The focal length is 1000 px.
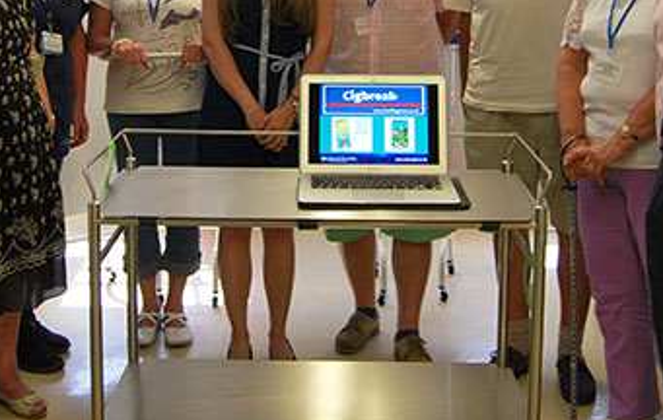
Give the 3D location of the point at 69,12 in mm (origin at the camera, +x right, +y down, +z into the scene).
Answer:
(-793, -597, 2948)

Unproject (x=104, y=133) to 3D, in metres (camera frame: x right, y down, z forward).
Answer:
(-1.04, -0.35, 4.50)

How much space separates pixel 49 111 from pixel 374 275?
4.10 ft

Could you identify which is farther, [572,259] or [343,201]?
[572,259]

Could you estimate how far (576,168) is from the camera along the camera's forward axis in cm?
256

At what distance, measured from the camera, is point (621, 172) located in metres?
2.53

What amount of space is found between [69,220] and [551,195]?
2.74 m

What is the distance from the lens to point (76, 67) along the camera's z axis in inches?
123

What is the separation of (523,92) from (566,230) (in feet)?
1.40

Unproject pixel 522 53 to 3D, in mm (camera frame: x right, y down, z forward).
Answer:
(528, -437, 2832)

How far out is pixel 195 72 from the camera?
309cm

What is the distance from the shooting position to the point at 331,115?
7.55ft

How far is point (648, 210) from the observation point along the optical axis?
225 cm

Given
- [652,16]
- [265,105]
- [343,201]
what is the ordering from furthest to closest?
[265,105], [652,16], [343,201]

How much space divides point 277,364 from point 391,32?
106 cm

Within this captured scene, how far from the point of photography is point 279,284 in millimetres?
2942

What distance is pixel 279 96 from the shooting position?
9.31 ft

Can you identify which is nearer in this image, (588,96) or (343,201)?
(343,201)

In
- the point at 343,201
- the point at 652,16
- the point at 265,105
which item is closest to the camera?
the point at 343,201

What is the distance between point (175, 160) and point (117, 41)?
0.41 meters

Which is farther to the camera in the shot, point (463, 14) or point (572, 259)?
point (463, 14)

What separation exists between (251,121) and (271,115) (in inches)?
2.3

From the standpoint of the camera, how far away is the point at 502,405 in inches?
91.1
